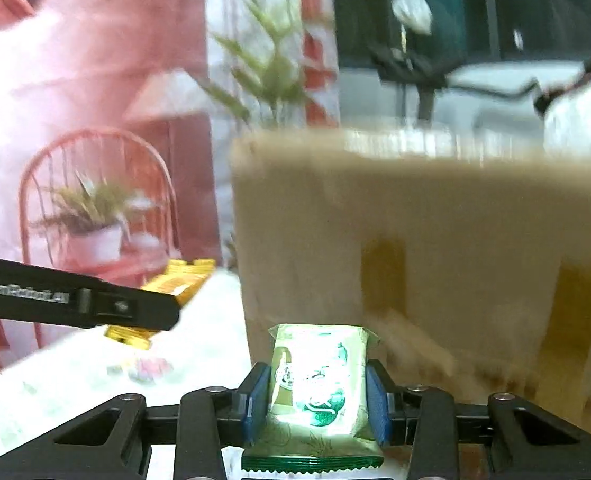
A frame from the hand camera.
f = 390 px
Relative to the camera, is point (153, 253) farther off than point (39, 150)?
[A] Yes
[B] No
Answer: A
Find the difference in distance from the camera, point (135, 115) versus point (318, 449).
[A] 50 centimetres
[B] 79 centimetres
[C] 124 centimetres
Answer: B
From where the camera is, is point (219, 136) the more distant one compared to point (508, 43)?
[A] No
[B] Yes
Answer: A
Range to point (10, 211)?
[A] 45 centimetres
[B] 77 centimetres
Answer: B
